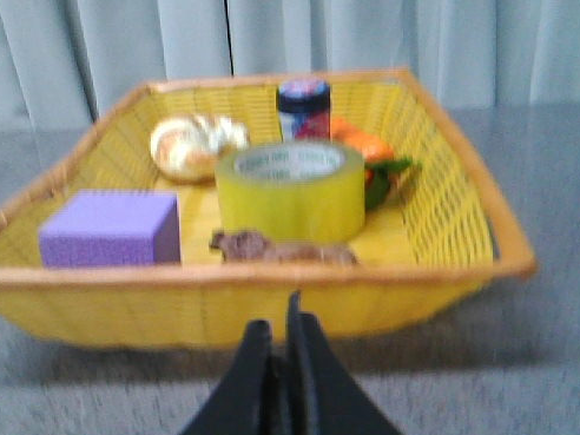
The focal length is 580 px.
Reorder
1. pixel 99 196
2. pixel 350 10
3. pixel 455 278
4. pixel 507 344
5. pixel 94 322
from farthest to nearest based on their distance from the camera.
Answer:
1. pixel 350 10
2. pixel 99 196
3. pixel 507 344
4. pixel 94 322
5. pixel 455 278

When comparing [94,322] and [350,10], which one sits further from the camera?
[350,10]

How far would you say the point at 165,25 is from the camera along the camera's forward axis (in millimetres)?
726

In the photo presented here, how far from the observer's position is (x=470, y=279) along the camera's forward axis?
10.33 inches

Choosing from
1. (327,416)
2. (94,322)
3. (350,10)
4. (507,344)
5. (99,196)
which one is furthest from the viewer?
(350,10)

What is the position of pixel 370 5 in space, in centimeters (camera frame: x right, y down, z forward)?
(9.9, -26.1, 71.3)

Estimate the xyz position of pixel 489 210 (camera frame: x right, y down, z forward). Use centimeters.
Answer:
(10.6, -0.4, 31.2)

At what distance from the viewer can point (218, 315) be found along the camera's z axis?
284 millimetres

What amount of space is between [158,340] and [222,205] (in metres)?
0.136

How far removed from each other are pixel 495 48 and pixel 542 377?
0.546 meters

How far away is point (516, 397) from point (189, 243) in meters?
0.249

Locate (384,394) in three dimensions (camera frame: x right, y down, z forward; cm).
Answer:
(4.6, 8.5, 28.5)

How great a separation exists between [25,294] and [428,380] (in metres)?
0.199

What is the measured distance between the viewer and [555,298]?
35.0 cm

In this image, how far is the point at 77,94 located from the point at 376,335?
1.952ft

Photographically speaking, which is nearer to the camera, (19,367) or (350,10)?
(19,367)

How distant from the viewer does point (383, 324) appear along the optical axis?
30.6cm

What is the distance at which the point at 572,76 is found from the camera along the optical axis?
0.742 m

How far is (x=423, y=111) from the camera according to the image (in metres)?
0.492

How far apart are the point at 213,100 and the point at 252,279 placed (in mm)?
381

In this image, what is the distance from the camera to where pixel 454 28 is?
28.26 inches

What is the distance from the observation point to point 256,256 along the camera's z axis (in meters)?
0.334

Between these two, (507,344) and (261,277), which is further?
(507,344)
